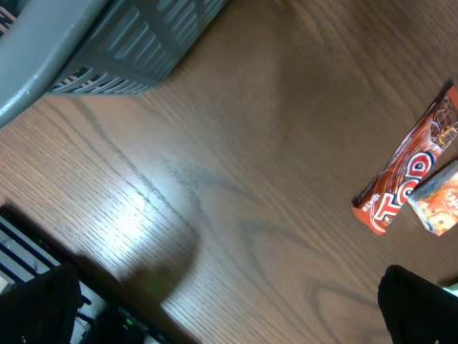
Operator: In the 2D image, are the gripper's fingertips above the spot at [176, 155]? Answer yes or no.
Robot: No.
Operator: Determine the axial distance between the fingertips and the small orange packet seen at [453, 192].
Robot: 220 mm along the approach axis.
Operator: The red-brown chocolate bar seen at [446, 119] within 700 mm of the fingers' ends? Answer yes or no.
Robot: Yes
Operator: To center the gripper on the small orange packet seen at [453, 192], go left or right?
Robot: Right for the small orange packet seen at [453, 192].
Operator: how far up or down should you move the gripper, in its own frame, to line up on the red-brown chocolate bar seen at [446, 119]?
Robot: It's 24 mm down in the gripper's frame.
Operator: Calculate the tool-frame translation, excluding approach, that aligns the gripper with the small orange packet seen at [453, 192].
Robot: It's 244 mm right and 94 mm down in the gripper's frame.
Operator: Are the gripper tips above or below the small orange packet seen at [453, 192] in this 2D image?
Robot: The gripper tips appear below the small orange packet seen at [453, 192] in the 2D image.
